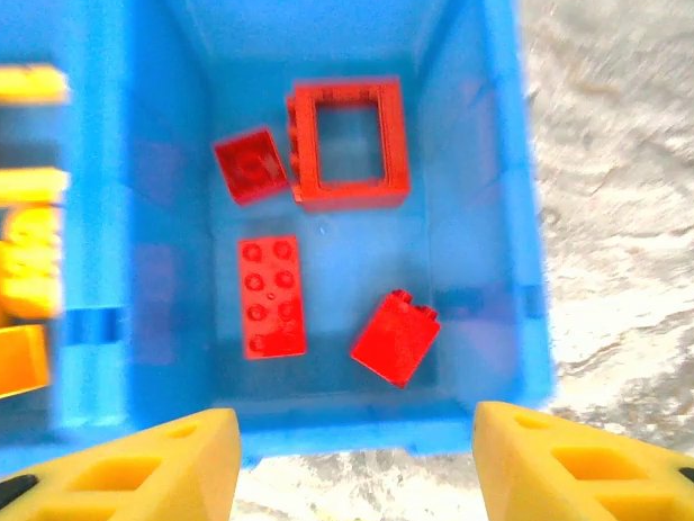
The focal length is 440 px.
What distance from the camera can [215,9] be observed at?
8.56 inches

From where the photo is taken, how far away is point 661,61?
286 millimetres

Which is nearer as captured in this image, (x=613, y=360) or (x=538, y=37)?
(x=613, y=360)

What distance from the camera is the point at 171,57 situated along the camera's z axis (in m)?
0.196

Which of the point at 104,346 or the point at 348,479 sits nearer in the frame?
the point at 104,346

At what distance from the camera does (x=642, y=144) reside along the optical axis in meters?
0.278

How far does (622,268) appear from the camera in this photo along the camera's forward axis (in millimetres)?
269

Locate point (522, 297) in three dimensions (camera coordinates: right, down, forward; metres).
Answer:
(0.060, 0.013, 0.150)

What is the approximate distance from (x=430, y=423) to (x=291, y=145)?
0.157m

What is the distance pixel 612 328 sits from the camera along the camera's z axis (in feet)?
0.866

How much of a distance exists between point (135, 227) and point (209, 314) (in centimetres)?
9.6

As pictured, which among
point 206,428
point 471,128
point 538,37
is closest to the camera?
point 206,428

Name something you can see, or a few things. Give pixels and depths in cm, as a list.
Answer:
- small red brick (251, 164): 24.0 cm
- blue tray (502, 159): 15.8 cm
- tilted red brick (394, 338): 22.3 cm

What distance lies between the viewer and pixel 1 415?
0.238 m

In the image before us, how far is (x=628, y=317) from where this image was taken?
265mm

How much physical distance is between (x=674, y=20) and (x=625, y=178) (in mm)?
117

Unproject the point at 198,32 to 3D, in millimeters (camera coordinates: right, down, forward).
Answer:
(-78, -120, 229)

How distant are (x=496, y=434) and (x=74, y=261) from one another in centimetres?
13.6
